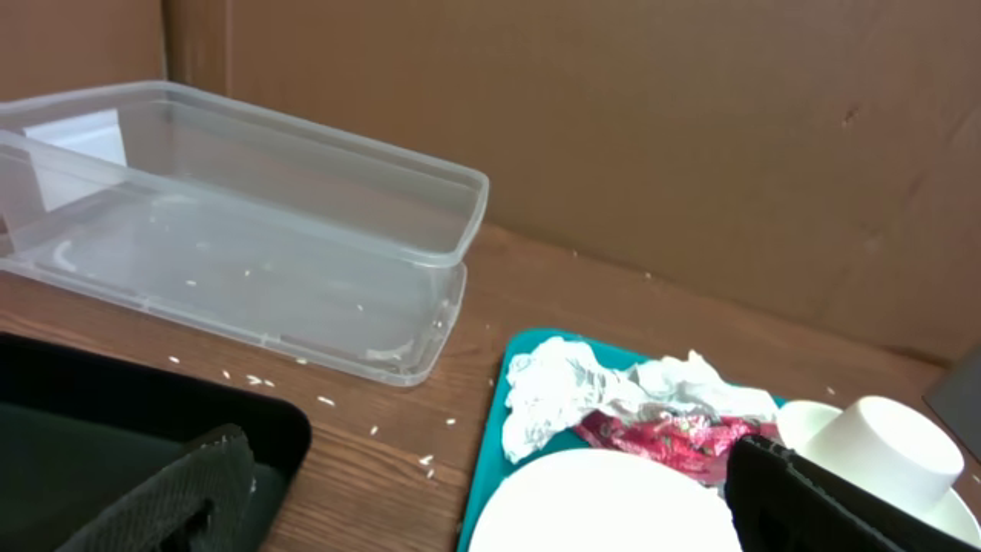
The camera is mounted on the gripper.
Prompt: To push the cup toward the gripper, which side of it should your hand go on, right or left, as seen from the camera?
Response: right

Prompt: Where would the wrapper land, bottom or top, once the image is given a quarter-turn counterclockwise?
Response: top

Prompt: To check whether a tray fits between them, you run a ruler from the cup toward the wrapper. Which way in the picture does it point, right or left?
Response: left

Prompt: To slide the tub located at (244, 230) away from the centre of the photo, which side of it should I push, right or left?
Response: right

